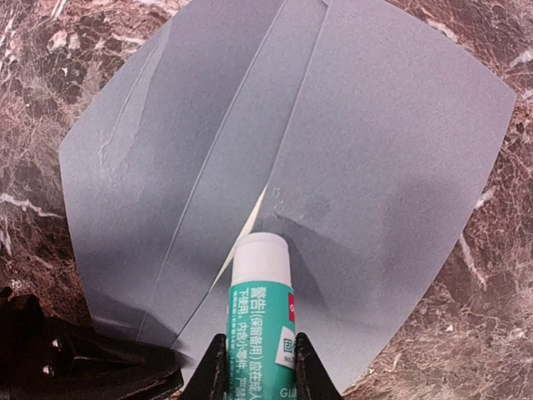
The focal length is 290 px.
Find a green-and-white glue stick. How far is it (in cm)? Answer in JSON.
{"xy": [262, 309], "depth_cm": 8.4}
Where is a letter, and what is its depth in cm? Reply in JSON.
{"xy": [250, 227], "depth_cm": 11.4}
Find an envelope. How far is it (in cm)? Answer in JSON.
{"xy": [383, 159], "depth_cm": 10.2}
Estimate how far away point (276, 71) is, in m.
0.103
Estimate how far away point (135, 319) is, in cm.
13.2
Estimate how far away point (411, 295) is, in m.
0.109
